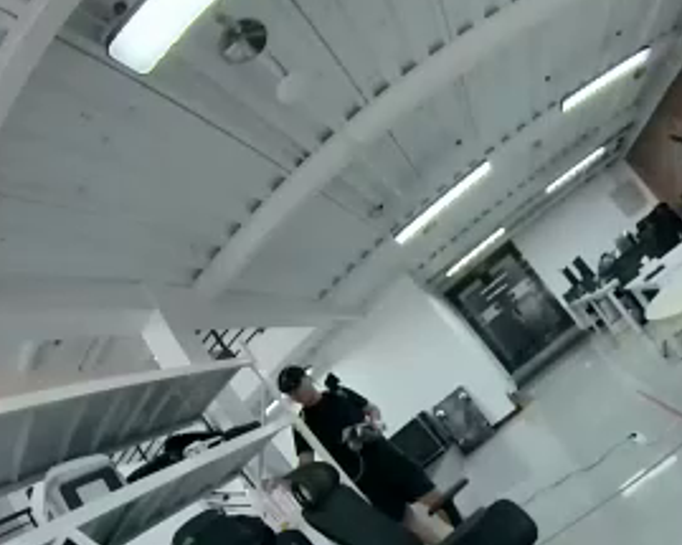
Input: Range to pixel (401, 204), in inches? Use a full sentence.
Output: The depth of pixel (401, 204) is 166.9 inches.
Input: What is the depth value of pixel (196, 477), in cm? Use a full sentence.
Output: In this image, the depth of pixel (196, 477) is roughly 162.3 centimeters.
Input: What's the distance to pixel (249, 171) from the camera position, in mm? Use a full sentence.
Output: The z-distance from the camera to pixel (249, 171) is 2670 millimeters.
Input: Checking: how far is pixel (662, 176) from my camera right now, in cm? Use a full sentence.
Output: From the viewpoint of this photo, pixel (662, 176) is 473.7 centimeters away.
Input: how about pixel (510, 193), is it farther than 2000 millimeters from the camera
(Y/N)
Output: Y
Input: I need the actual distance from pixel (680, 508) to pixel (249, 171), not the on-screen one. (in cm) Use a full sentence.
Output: The estimated distance from pixel (249, 171) to pixel (680, 508) is 299.9 centimeters.
